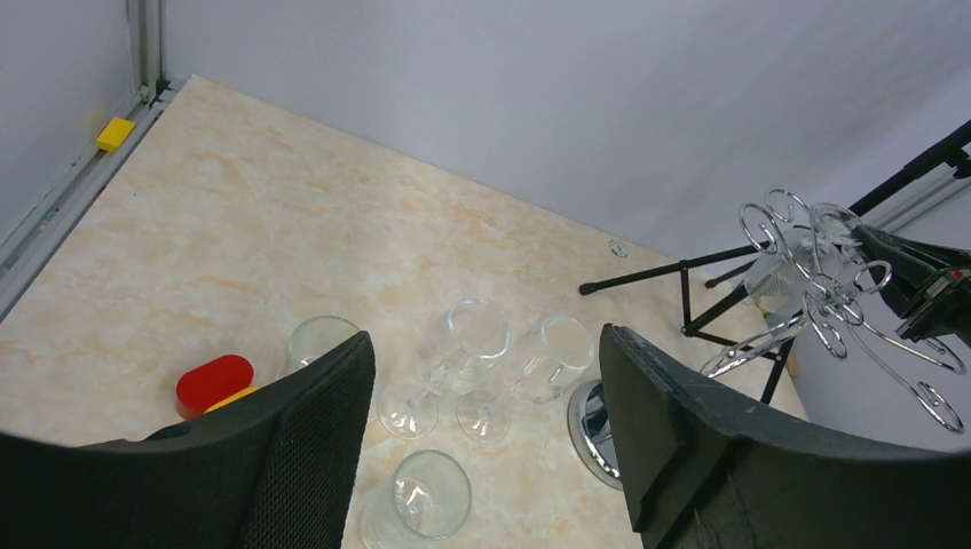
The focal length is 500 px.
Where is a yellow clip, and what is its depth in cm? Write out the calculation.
Location: (112, 136)
Edge pixels: (102, 149), (125, 120)
Apparent span = √((125 - 102)² + (149 - 120)²) = 37 px
Physical span ≈ 4.8 cm
Depth = focal length · physical span / apparent span = 500 · 4.8 / 37 = 64.9 cm
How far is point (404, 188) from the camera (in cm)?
74.9
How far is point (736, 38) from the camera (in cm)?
66.2
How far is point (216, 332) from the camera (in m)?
0.492
